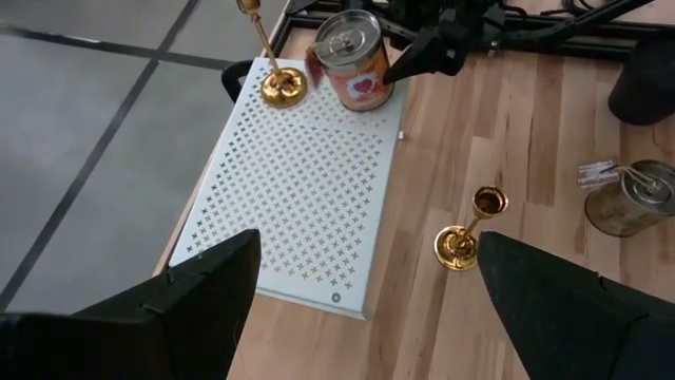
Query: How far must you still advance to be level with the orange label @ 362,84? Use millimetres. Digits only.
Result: 312
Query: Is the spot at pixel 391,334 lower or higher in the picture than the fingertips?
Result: lower
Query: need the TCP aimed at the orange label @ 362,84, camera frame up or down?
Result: up
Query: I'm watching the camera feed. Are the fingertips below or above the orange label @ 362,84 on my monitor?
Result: below
